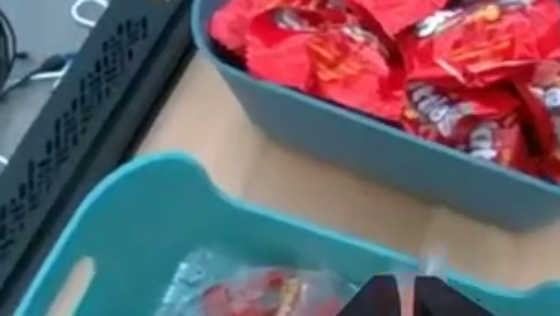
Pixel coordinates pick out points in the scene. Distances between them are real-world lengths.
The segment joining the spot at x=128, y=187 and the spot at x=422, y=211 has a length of 14.3 cm.
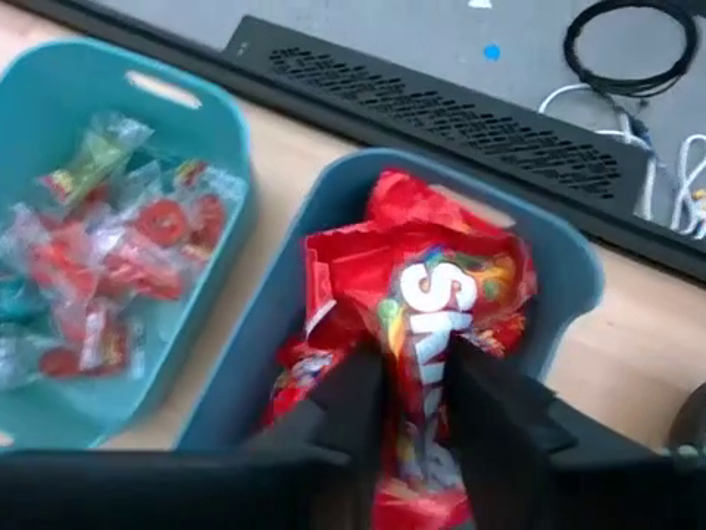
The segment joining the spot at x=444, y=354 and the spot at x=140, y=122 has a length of 27.7 cm.
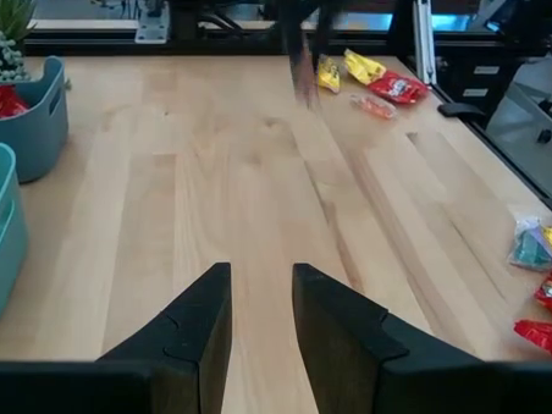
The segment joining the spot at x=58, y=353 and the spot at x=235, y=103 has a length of 37.8 cm.
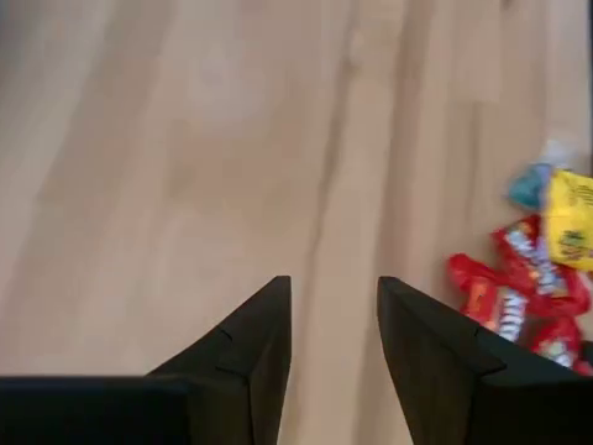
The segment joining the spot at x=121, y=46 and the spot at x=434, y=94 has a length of 25.3 cm.
